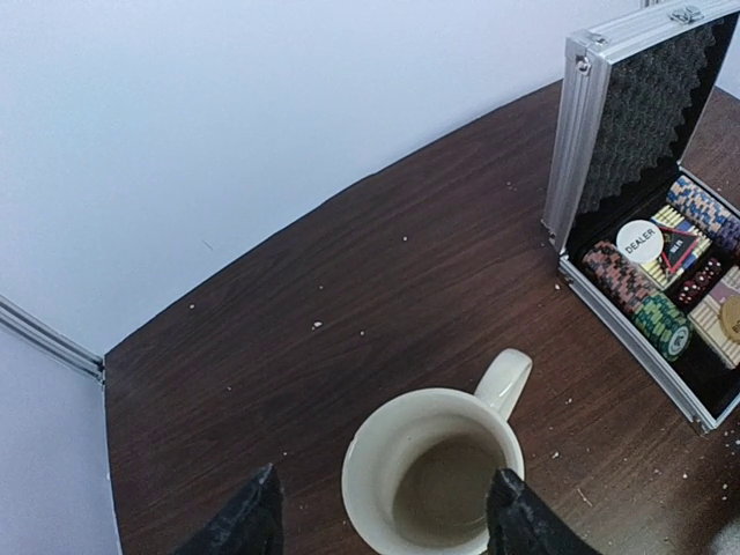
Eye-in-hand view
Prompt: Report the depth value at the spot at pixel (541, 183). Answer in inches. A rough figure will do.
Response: 17 inches from the camera.

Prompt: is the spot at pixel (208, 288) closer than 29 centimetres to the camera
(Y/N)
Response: N.

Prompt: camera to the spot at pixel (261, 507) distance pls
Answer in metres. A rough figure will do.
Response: Estimated at 0.08 metres.

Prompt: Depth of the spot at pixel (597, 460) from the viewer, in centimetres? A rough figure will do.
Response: It's 26 centimetres away.

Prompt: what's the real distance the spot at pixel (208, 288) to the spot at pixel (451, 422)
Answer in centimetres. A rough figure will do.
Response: They're about 41 centimetres apart.

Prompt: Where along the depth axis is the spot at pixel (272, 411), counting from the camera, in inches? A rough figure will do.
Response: 15 inches, roughly.

